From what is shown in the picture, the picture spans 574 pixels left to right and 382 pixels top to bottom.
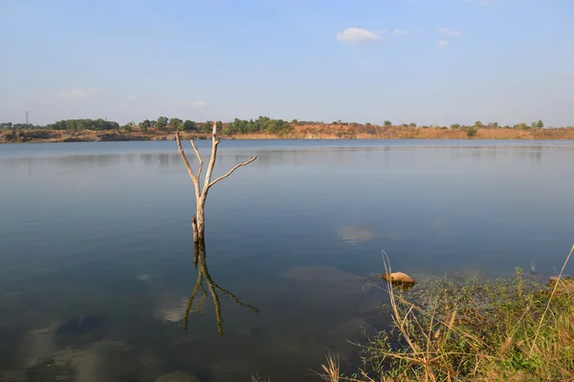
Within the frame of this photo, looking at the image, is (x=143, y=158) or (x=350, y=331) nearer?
(x=350, y=331)

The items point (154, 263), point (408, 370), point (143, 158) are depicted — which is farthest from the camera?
point (143, 158)

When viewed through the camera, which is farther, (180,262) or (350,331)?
(180,262)

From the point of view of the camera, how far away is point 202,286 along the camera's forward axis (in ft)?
39.8

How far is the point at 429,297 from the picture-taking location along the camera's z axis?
10.5 metres

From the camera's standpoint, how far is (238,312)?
408 inches

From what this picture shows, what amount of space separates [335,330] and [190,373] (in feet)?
11.6

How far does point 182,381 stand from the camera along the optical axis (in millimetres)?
7465

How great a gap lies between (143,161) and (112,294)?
50.8 metres

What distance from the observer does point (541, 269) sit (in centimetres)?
1317

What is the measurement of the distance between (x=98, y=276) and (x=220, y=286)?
14.1 feet

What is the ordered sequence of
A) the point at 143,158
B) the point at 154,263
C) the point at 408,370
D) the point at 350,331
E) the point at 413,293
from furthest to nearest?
1. the point at 143,158
2. the point at 154,263
3. the point at 413,293
4. the point at 350,331
5. the point at 408,370

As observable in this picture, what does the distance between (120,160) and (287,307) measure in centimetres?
5726

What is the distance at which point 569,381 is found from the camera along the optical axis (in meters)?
4.21

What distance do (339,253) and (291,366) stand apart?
24.8 feet

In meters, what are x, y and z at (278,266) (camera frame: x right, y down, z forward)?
(-0.30, 2.80, 13.75)

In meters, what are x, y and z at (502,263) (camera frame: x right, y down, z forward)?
(7.98, 2.67, 13.80)

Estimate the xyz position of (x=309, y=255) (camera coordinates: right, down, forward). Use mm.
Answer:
(900, 2586, 14938)

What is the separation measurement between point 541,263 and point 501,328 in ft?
23.7

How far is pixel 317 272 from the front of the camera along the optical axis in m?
13.1

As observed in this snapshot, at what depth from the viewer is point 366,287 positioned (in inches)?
462

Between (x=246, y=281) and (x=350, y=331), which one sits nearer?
(x=350, y=331)

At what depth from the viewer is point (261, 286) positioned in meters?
12.0
